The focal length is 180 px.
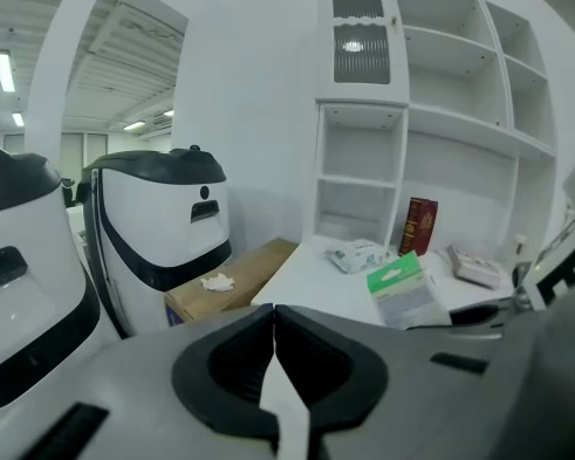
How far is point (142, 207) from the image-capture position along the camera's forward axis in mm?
454

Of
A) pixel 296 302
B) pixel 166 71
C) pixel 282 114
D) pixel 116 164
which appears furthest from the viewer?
pixel 166 71

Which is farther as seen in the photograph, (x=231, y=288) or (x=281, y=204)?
(x=281, y=204)

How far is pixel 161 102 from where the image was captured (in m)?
2.573

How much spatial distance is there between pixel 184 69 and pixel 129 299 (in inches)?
63.12

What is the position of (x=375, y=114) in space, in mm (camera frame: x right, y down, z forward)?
(315, -399, 515)

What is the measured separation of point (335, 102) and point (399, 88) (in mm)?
217

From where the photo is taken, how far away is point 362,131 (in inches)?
27.45

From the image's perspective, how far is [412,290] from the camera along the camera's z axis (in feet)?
0.533

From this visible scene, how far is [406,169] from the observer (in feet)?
2.271

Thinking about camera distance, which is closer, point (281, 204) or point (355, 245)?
point (355, 245)

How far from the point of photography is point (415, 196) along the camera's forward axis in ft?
2.325

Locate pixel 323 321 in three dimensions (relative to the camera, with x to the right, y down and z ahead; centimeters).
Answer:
(1.9, 4.7, 8.6)

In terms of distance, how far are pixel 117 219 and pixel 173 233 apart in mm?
212

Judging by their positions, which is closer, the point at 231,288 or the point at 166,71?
the point at 231,288

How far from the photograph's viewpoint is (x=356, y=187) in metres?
0.781

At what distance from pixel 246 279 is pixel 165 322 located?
1.279ft

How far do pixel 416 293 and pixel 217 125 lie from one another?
1.222 m

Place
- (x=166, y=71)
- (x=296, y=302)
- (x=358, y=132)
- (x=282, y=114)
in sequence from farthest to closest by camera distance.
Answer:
(x=166, y=71) → (x=282, y=114) → (x=358, y=132) → (x=296, y=302)

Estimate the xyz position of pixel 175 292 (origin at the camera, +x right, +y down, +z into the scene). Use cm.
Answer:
(-30.8, 17.8, 42.6)

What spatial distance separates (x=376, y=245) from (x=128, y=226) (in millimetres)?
826

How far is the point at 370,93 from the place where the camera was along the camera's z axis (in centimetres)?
44.6

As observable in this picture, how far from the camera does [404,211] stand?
2.435 ft
